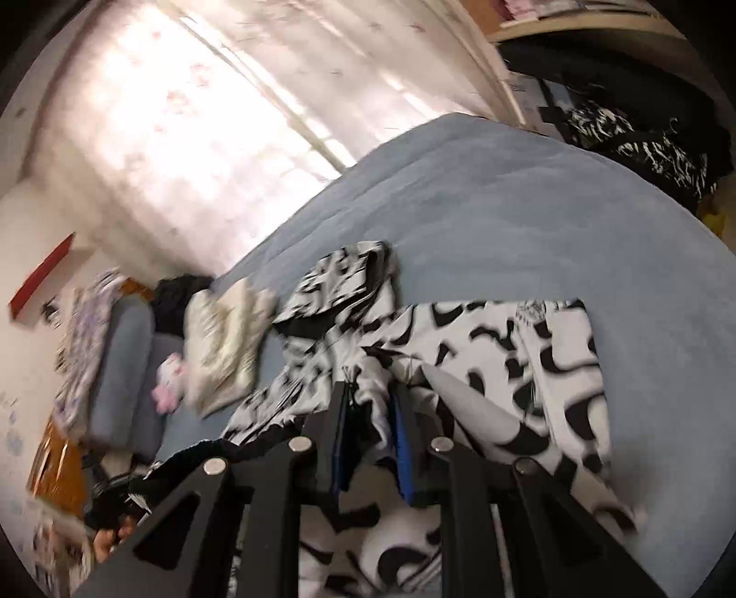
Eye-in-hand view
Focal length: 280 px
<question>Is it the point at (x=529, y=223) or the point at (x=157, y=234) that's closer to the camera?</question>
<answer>The point at (x=529, y=223).</answer>
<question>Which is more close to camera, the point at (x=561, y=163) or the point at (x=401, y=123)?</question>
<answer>The point at (x=561, y=163).</answer>
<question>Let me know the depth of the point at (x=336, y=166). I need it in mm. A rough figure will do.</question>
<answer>1251 mm.</answer>
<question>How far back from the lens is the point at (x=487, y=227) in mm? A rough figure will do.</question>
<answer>444 mm.</answer>
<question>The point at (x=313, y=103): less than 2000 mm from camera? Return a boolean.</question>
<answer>True</answer>
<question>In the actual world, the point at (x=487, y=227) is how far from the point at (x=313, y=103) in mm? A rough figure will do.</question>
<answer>1093 mm.</answer>
